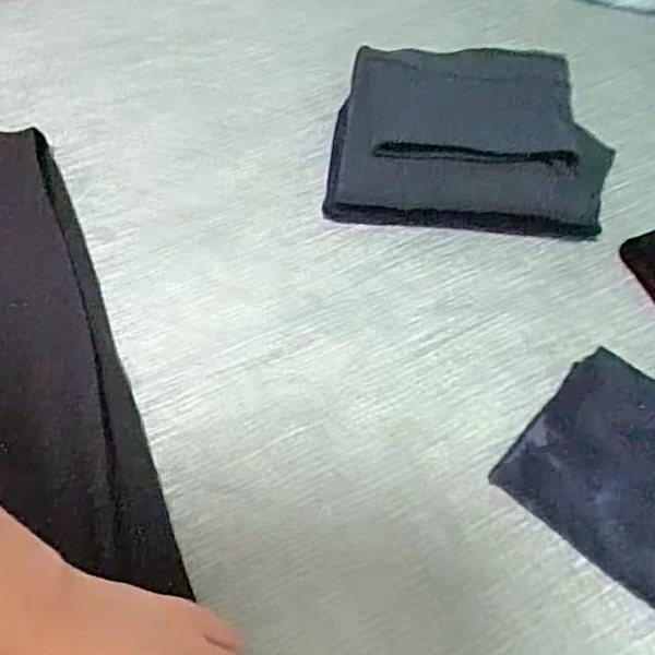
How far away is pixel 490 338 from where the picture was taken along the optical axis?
50.1 centimetres

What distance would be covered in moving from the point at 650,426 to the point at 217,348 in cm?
30.0

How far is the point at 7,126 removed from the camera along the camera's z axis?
58.2 cm

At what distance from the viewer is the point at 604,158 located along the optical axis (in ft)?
1.725

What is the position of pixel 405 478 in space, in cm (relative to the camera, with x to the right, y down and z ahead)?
(5.3, 10.3, 45.2)

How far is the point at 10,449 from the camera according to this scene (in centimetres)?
50.9

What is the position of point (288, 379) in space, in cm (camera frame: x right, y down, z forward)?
(-2.8, 3.8, 48.0)

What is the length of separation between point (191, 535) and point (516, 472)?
21.6 centimetres

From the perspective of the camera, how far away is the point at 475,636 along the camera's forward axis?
405mm

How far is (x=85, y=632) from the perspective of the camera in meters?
0.307

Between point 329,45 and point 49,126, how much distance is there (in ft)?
0.907

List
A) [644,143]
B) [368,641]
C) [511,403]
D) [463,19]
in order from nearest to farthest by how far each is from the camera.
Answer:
[368,641], [511,403], [644,143], [463,19]

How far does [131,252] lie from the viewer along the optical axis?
531mm

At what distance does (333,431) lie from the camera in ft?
1.524

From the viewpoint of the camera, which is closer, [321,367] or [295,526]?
[295,526]

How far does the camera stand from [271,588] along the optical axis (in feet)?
1.364

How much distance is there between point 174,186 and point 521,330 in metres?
0.312

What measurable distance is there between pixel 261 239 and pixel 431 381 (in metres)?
0.180

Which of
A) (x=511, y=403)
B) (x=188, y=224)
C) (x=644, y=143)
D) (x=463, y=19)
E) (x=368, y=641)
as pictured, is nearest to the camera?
(x=368, y=641)

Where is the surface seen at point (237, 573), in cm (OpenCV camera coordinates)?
(-5.7, 15.5, 41.8)

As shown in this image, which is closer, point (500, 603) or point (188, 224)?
point (500, 603)

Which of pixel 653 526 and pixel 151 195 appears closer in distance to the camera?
pixel 653 526

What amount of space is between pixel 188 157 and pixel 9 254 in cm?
16.9
